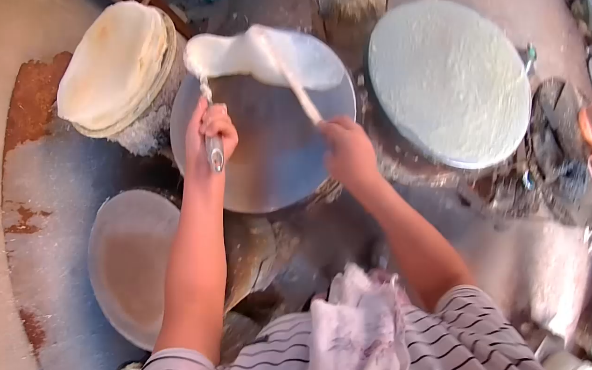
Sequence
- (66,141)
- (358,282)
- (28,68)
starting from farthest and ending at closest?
(66,141) → (28,68) → (358,282)

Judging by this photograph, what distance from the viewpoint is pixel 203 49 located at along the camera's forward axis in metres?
0.530

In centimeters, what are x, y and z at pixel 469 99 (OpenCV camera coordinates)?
(35.0, -16.8, 47.6)

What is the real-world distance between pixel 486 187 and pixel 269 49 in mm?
935

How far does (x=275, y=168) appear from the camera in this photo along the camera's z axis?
52.3cm

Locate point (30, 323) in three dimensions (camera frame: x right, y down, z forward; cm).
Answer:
(-76.1, 41.2, 48.9)

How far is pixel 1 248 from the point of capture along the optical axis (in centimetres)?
47.7

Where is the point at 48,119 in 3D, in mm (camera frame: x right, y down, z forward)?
(-798, -233, 665)

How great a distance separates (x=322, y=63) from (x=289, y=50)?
0.067 m

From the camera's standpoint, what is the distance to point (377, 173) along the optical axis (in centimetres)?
40.8

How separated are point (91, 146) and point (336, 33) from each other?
3.150 ft

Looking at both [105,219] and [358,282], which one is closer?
[358,282]

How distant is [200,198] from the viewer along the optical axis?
0.372 metres

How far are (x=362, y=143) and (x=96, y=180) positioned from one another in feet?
3.137

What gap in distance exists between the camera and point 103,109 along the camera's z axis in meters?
0.548

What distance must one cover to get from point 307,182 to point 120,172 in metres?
0.875

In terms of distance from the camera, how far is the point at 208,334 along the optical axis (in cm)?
30.4

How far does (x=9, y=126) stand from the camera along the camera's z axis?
0.517 metres

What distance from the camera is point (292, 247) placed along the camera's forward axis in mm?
1000

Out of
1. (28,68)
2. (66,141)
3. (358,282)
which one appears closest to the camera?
(358,282)

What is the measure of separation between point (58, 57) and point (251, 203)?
0.810m
